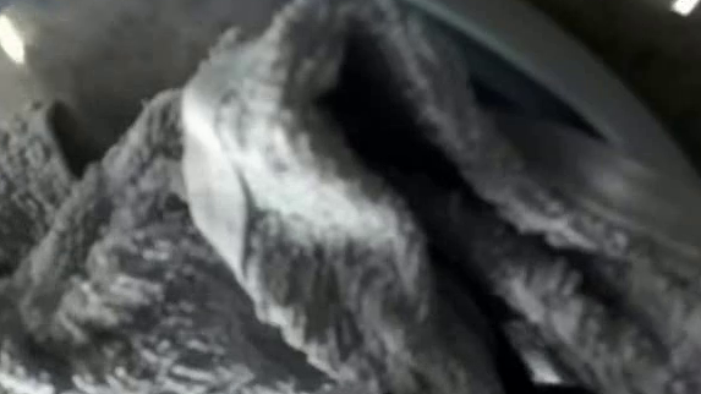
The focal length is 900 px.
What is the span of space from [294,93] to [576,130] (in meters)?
0.04

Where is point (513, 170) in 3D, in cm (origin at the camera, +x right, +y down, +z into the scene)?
(2.2, -0.3, 12.7)

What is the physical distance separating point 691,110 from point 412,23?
1.60 inches

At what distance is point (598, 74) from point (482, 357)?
42mm

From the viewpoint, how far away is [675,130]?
132 mm

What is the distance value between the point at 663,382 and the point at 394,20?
6.0 centimetres

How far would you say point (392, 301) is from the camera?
12.6cm

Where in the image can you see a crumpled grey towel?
(61,334)

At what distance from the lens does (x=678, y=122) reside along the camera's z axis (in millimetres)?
131

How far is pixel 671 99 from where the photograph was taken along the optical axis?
12.9 centimetres

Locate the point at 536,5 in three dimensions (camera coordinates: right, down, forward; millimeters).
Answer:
(25, -25, 126)

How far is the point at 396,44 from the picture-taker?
12.2 centimetres

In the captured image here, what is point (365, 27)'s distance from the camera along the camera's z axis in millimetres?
122

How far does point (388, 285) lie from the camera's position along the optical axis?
127 mm

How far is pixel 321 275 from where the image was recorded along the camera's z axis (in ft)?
0.42
